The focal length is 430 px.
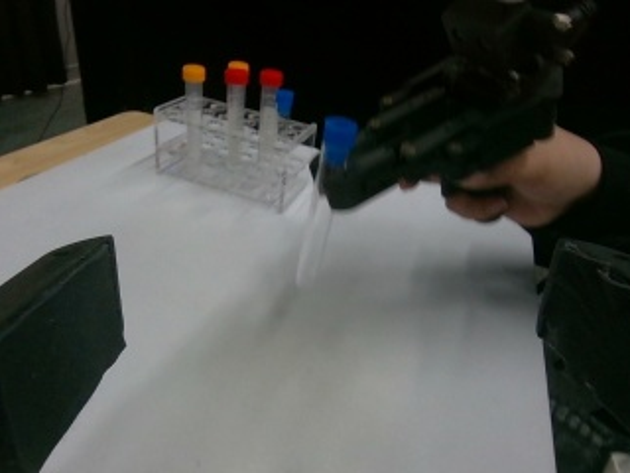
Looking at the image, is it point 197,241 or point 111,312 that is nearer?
point 111,312

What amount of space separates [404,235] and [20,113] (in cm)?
228.6

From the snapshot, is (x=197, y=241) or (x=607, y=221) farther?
(x=197, y=241)

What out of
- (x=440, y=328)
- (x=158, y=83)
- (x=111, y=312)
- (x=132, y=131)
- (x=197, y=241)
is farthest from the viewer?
(x=158, y=83)

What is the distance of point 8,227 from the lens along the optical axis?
0.35 m

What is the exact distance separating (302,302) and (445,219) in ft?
0.74

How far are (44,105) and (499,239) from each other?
241.2cm

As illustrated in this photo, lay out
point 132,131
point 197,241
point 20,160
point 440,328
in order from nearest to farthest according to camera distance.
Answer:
point 440,328
point 197,241
point 20,160
point 132,131

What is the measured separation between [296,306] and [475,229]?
0.811ft

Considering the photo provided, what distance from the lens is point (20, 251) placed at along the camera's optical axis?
33.0cm

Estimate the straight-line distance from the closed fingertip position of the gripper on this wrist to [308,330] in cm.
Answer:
21.0

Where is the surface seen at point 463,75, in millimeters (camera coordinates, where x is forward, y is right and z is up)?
(249, 85, 92)

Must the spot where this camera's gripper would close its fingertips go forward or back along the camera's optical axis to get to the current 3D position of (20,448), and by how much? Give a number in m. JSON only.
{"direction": "back", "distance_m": 0.058}

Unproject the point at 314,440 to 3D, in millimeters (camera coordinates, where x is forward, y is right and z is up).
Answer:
(245, -1, -117)

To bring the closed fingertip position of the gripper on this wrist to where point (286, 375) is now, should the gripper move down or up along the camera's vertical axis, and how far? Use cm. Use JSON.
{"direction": "down", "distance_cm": 8.3}

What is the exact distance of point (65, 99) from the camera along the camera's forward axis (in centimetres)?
223.5

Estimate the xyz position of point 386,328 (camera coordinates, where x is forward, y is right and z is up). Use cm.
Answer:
(33.0, 5.4, -7.0)

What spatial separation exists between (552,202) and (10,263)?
39.4 cm

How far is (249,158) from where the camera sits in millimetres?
473

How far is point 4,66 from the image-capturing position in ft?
6.64

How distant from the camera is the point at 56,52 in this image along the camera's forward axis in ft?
7.39

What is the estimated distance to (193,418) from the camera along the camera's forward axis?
0.24 m

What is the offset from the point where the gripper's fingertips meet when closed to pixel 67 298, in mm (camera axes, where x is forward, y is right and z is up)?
(-48, -42, -2)

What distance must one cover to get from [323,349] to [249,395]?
0.07 metres

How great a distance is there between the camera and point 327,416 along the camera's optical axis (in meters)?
0.26

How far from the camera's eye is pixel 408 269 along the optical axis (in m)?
0.40

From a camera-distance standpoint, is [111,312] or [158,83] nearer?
[111,312]
